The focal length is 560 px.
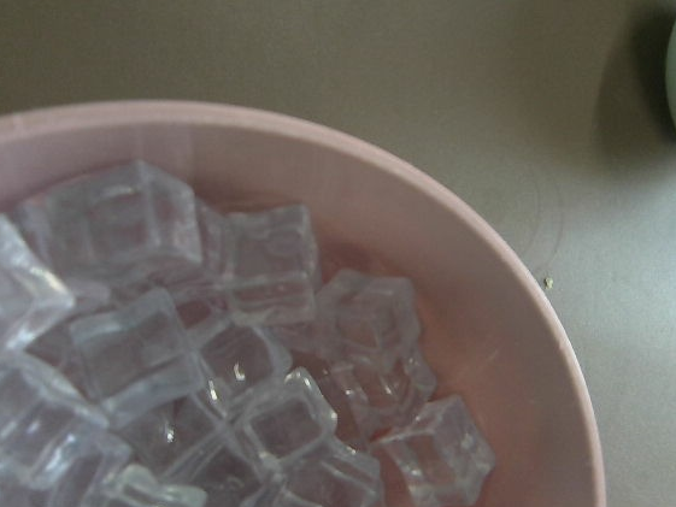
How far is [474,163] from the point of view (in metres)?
0.24

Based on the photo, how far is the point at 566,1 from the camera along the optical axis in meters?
0.27

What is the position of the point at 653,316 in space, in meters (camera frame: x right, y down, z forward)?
(0.172, 0.034, 0.303)

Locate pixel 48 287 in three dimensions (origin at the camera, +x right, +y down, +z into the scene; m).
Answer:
(-0.055, 0.006, 0.107)

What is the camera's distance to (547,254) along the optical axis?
0.873ft

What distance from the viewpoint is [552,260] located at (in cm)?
26.7

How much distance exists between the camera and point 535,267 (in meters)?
0.26

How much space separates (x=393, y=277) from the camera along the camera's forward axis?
0.510 feet

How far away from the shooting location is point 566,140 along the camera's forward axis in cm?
26.8

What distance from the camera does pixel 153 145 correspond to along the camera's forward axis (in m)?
0.10

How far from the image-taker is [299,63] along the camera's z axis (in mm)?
206

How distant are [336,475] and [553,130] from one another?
0.624ft

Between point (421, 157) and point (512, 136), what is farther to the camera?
point (512, 136)

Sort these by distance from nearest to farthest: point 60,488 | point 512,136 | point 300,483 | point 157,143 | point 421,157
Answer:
point 157,143 < point 60,488 < point 300,483 < point 421,157 < point 512,136

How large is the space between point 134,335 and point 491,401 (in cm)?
9.8

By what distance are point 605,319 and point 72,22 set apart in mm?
269

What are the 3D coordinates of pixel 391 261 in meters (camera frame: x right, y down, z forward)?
(0.014, 0.002, 0.151)

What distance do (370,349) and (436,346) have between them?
2.3 centimetres

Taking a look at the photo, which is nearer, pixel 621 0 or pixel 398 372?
pixel 398 372

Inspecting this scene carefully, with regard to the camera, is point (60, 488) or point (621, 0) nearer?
point (60, 488)

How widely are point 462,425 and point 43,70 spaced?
16.5 centimetres

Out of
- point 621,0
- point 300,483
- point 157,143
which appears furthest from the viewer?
point 621,0

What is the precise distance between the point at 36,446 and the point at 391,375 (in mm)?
92
